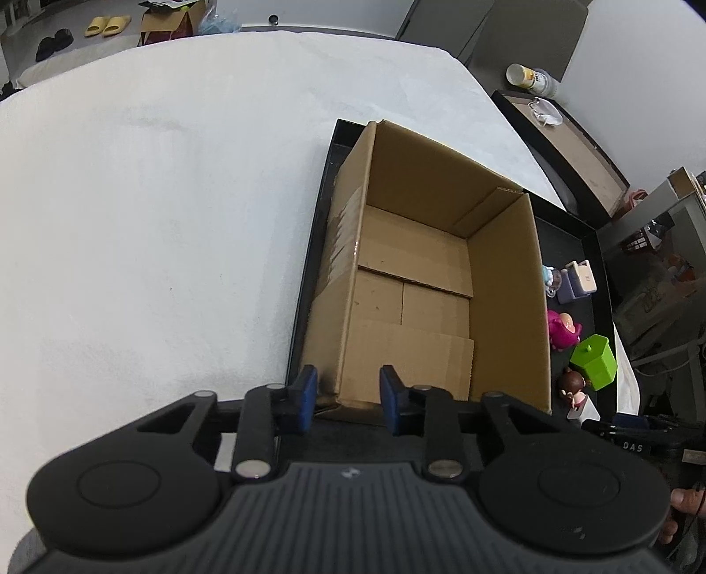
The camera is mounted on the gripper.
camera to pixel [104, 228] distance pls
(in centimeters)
approx. 23.3 centimeters
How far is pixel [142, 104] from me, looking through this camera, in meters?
approx. 0.293 meters
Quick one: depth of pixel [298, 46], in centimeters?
approx. 41.1 centimeters
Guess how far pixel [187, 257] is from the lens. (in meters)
approx. 0.249 meters
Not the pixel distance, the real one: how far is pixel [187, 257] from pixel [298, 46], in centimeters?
approx. 40.5 centimeters
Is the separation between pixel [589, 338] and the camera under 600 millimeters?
yes
